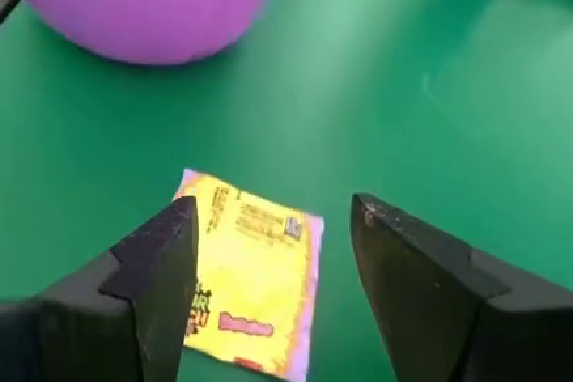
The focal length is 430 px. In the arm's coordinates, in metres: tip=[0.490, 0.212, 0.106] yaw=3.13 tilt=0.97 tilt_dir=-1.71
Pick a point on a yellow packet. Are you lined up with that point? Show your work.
Yellow packet: at (249, 268)
Where the gripper would land, going straight down: (214, 310)
Gap right in the picture ≈ 0.016 m
Gap up in the picture ≈ 0.020 m
Picture right, in the arm's axes = (cos(yaw), sin(yaw)) = (cos(3.13), sin(3.13)) = (-1.000, 0.012)
Picture up, in the arm's axes = (-sin(yaw), cos(yaw)) = (-0.012, -1.000)
Move = gap right · picture right + gap up · picture up = 0.016 · (-1.000, 0.012) + 0.020 · (-0.012, -1.000) = (-0.016, -0.020) m
New position = tip + move = (0.490, 0.212) + (-0.016, -0.020) = (0.474, 0.192) m
Length of the move = √((-0.016)² + (-0.020)²) = 0.026 m
Lined up (within 0.02 m)? 0.026 ≥ 0.02, so no
